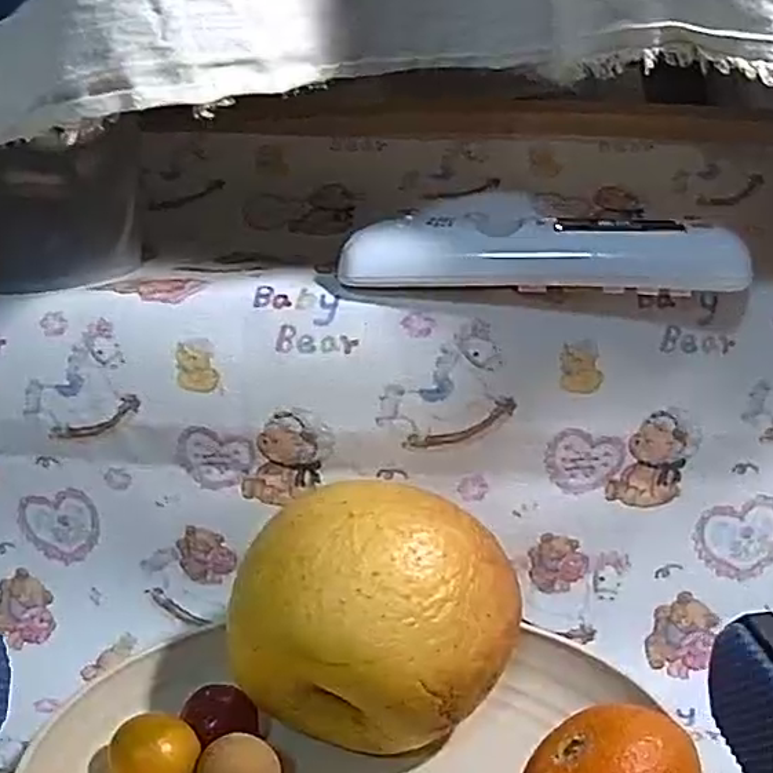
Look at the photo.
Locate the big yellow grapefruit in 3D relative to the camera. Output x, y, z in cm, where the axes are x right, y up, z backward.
(0.3, -6.6, -22.4)

